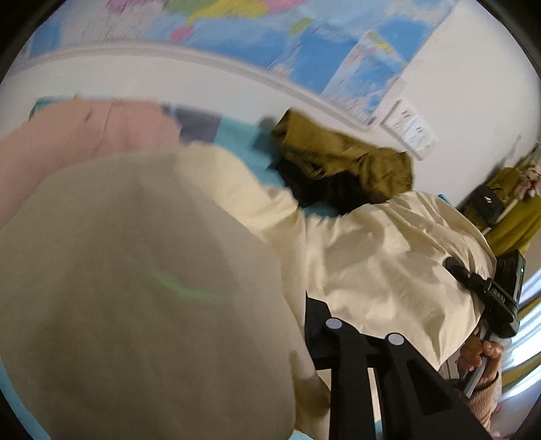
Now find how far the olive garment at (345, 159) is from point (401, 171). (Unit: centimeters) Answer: 20.7 centimeters
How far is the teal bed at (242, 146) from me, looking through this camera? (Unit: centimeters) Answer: 36.6 centimeters
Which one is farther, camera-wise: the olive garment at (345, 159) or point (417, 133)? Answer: point (417, 133)
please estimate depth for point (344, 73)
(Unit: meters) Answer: 0.291 meters
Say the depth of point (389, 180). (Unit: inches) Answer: 16.3 inches
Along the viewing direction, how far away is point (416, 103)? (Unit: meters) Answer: 0.343 meters
